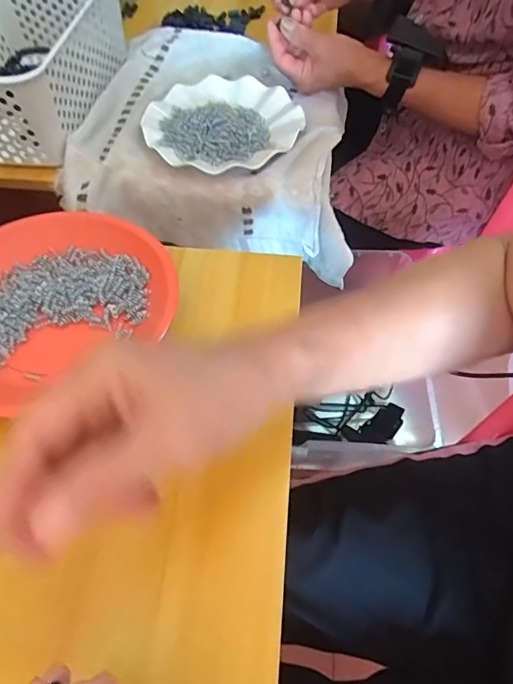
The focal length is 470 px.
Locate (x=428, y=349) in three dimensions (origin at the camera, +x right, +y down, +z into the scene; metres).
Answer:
(0.114, 0.005, 0.312)

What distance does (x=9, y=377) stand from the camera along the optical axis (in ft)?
1.156

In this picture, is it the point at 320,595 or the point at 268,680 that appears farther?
the point at 320,595

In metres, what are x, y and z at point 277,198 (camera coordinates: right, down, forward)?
(0.024, -0.159, 0.525)

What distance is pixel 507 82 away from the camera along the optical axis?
21.35 inches

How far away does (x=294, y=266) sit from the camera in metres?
0.421

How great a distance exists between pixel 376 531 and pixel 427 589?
0.059 meters

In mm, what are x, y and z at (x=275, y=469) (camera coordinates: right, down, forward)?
(13, 85, 312)

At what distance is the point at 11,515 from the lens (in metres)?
0.181

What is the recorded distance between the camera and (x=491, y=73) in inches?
22.40

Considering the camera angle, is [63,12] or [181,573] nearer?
[181,573]

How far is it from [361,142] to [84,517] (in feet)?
2.621

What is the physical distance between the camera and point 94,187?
1.713ft

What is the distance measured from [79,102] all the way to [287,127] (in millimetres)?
251

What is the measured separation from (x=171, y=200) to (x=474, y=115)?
0.379 metres

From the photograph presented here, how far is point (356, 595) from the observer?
0.401 meters

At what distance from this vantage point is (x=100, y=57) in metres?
0.603

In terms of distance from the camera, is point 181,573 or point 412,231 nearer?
point 181,573

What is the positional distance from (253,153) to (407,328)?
0.333 metres

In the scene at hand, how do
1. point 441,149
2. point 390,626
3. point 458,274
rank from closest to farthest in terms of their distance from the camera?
1. point 458,274
2. point 390,626
3. point 441,149

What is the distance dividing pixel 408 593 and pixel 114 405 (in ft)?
1.071

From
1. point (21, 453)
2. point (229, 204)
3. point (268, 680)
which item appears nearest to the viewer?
point (21, 453)

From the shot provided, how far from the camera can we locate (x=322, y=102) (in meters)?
0.588
